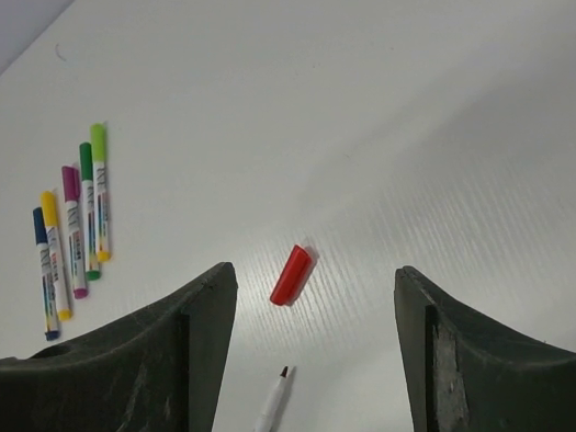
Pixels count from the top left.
### If the image were rotated by four quarter turns, would the green cap located at x=98, y=133 sit on the left or right?
Left

### In a 1x2 grid whose cells are indexed by decreasing x, which cell contains the green cap located at x=98, y=133, column 1 or column 0?
Column 1

